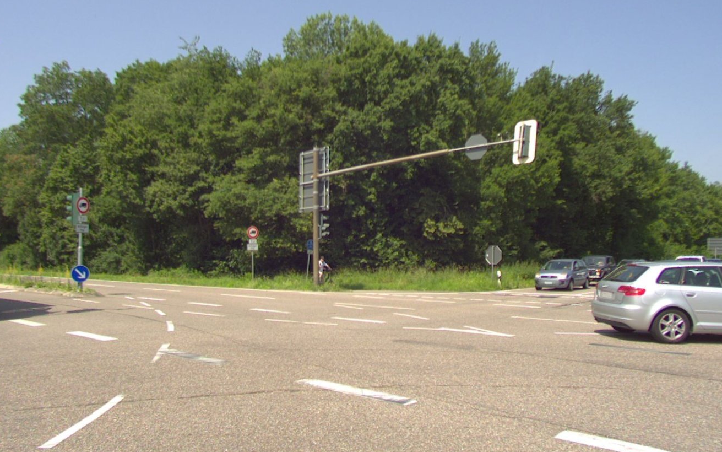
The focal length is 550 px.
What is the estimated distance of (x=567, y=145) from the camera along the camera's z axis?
149 feet

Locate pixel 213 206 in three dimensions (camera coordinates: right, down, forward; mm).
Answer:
(-9042, -1124, 33330)

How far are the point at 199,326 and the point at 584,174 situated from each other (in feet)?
136

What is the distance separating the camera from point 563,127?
46006 millimetres

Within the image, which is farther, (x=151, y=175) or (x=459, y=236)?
(x=151, y=175)

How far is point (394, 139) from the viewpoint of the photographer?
1350 inches

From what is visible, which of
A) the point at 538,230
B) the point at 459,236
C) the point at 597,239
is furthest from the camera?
the point at 597,239

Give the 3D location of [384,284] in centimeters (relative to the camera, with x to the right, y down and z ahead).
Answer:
(117, 298, 2875)

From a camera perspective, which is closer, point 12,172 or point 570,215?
point 570,215

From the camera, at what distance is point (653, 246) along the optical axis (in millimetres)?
76850

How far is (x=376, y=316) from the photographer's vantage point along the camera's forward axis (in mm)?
13916

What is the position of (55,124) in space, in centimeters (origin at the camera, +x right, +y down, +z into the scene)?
(-3689, -1193, 6481)

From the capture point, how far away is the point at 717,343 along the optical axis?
9873 mm

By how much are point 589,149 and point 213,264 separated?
3274cm

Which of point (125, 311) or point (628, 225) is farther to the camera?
point (628, 225)

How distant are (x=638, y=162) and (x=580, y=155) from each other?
6865mm

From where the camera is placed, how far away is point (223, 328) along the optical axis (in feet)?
34.2

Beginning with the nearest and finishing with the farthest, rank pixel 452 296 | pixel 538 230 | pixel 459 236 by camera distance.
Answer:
pixel 452 296
pixel 459 236
pixel 538 230

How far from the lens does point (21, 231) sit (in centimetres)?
5462

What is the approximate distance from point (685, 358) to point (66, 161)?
60.8 meters

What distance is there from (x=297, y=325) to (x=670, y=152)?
69300 mm

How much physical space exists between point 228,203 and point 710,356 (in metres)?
29.0

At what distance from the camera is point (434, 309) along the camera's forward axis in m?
16.1
